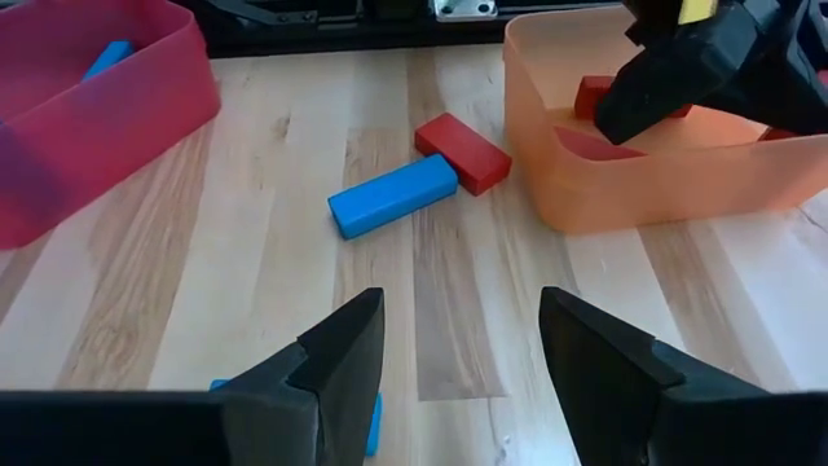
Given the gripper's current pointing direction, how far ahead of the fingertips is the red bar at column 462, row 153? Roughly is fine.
Still 17 cm.
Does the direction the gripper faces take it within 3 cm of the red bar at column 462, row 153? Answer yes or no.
yes
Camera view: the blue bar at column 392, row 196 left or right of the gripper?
Left!
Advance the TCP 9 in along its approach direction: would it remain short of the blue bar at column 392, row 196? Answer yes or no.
no
